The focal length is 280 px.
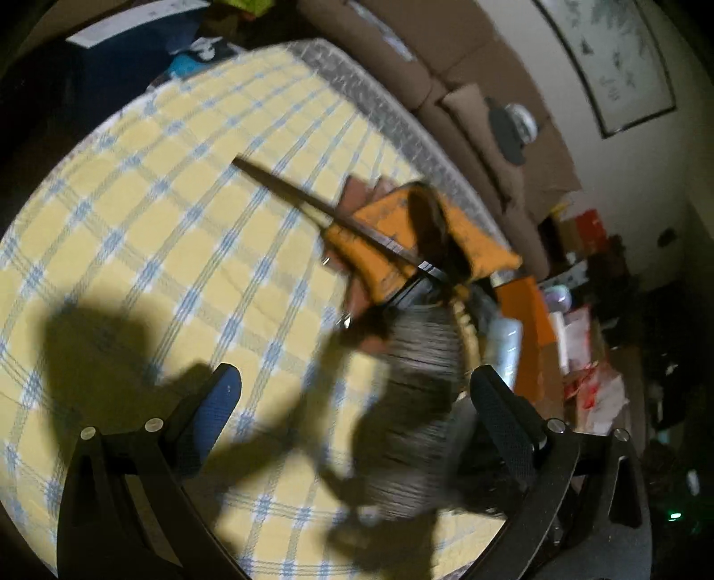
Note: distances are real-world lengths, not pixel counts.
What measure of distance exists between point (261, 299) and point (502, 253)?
0.758 feet

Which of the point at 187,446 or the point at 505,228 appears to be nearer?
the point at 187,446

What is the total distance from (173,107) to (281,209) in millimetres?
123

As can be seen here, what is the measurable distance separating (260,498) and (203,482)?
0.035 metres

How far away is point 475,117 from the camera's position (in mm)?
780

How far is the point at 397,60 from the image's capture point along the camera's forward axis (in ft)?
2.244

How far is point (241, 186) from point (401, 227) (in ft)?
0.468

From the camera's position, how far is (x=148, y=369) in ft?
0.342

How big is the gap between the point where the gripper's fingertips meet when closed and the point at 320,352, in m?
0.053

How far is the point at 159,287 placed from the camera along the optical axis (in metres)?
0.119

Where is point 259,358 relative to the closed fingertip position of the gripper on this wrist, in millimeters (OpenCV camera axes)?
(-55, 6, 17)

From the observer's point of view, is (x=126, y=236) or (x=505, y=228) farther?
(x=505, y=228)

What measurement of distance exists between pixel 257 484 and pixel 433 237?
240 millimetres

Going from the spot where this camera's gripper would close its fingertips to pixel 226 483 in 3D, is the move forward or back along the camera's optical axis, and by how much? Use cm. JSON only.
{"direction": "back", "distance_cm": 2.2}

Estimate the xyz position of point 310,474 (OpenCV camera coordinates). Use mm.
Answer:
(-28, 117, 143)

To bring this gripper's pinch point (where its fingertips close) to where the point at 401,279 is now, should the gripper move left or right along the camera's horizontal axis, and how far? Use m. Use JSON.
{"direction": "right", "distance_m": 0.038}

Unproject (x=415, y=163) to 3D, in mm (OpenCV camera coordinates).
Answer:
(95, -195, 393)

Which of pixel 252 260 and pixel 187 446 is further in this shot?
pixel 252 260

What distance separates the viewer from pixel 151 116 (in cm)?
12.5

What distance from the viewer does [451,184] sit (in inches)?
19.12

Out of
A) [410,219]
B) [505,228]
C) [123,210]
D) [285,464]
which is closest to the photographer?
[123,210]

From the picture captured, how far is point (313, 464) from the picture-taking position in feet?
0.483

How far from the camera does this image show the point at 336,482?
15.2 cm

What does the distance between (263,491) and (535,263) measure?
5.264 ft

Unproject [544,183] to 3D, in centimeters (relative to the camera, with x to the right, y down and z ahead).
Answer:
(117.1, -65.1, 132.4)

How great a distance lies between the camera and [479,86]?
3.458 feet

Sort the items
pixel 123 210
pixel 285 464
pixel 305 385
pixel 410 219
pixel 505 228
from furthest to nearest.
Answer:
pixel 505 228 → pixel 410 219 → pixel 305 385 → pixel 285 464 → pixel 123 210
